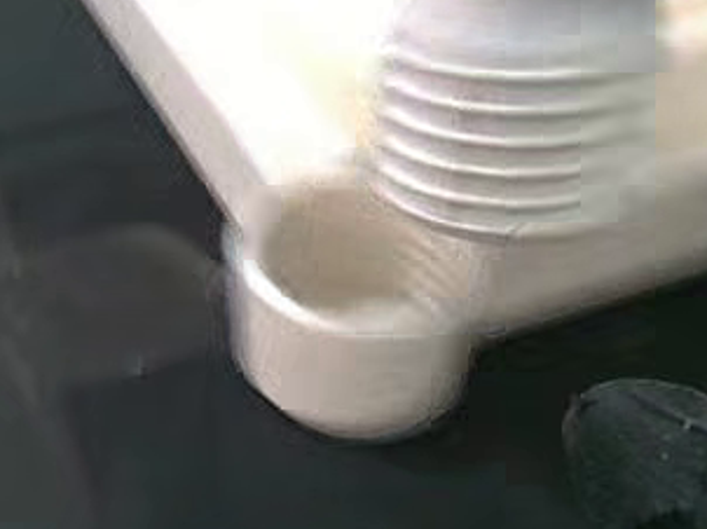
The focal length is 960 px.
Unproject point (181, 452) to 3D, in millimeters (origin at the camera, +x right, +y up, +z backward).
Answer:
(-38, -42, -205)

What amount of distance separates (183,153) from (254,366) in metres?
0.083

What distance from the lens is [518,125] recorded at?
0.136 m

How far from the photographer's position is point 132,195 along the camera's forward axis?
25.7 centimetres

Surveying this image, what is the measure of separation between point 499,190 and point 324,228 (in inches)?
2.94

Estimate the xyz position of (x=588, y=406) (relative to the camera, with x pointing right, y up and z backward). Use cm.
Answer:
(2.2, -1.4, -9.6)

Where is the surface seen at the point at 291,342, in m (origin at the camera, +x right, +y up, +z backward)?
(-0.013, -0.017, -0.200)

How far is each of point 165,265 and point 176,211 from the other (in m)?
0.020

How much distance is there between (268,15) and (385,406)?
12.1 cm

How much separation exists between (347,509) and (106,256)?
0.303 feet

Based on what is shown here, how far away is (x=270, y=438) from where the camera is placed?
0.687 ft

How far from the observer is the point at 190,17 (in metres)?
0.262

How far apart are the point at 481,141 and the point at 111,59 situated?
0.187m

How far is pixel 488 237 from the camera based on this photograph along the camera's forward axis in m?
0.148

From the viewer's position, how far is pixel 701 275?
255 millimetres

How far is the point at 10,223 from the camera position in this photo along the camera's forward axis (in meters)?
0.246

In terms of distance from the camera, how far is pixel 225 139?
231 mm

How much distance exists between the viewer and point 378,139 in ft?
0.498
